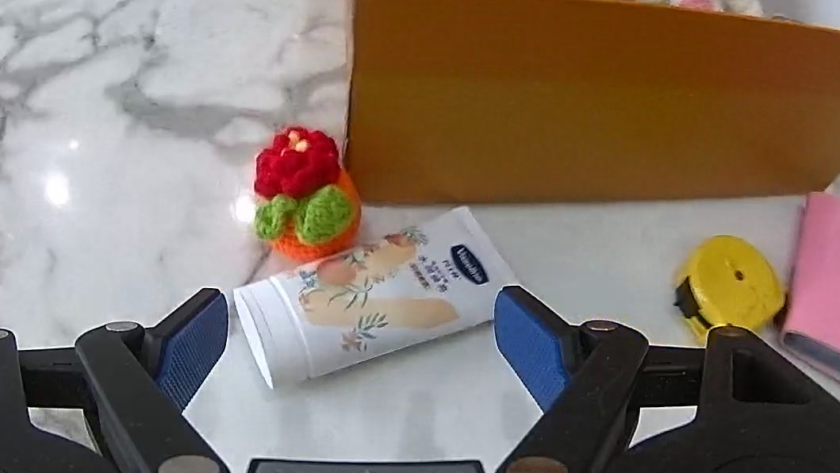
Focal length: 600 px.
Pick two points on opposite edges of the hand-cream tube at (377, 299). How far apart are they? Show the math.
Actual size: about 4.0 cm
Endpoints: (358, 248), (396, 351)
Size in the image = sqrt((396 - 358)^2 + (351 - 248)^2) = 110 px
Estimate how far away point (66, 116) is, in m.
0.280
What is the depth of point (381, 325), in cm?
19.4
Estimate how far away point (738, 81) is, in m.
0.202
